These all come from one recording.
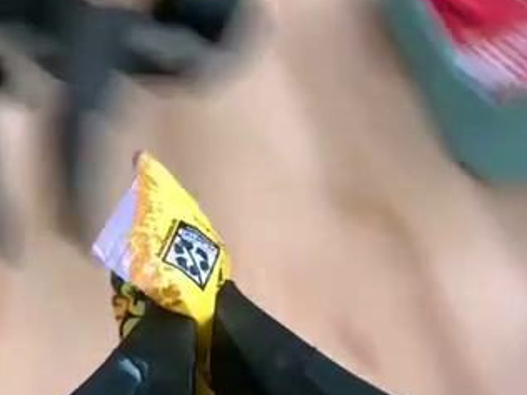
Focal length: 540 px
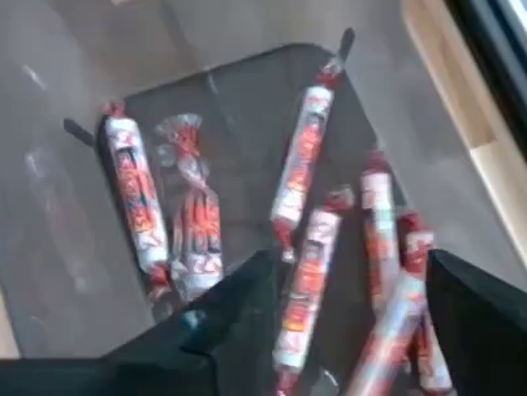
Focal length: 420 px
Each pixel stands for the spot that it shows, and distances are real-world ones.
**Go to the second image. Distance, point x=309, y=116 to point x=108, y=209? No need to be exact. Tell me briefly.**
roughly 10 centimetres

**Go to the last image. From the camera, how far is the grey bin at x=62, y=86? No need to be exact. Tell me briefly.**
About 21 centimetres.

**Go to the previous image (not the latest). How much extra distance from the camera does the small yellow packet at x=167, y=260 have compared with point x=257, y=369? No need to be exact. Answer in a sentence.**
My estimate is 2 centimetres.

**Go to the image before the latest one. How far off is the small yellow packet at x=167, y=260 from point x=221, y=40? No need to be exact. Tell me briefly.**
14 centimetres

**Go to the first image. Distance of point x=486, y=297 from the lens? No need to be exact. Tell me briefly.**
Maybe 29 centimetres.

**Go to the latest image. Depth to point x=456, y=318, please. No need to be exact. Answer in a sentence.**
Point x=456, y=318 sits about 8 centimetres away.

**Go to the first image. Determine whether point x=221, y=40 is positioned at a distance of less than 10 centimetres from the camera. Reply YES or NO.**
NO.

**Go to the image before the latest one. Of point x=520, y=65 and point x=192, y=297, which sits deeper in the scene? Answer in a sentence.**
Point x=520, y=65 is farther.

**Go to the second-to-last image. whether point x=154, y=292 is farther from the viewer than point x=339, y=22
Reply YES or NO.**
NO.

